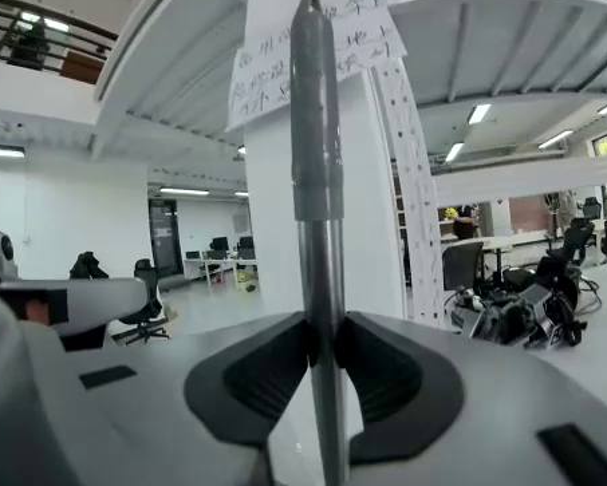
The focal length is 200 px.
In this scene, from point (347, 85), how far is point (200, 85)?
2.091 metres

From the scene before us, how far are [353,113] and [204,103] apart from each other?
7.764ft

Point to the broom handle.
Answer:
(312, 133)

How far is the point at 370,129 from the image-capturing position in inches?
8.30

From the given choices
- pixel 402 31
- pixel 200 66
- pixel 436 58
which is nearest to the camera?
pixel 402 31

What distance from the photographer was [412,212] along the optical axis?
0.279 m

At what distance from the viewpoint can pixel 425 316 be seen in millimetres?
292

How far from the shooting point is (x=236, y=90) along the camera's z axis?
0.287m

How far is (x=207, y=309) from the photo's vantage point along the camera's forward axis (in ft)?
11.889

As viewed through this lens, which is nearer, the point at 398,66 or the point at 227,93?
the point at 398,66

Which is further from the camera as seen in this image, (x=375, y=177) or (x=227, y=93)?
(x=227, y=93)

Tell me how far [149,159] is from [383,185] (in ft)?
13.326

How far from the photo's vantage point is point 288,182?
277 mm

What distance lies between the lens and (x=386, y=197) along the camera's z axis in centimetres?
22.1

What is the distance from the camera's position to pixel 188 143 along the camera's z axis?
92.14 inches

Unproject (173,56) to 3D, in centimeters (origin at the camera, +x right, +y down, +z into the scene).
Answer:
(-110.3, -141.0, 107.4)

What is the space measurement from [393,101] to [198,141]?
2971 millimetres

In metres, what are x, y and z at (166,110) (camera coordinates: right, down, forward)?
(-1.582, -1.401, 1.764)
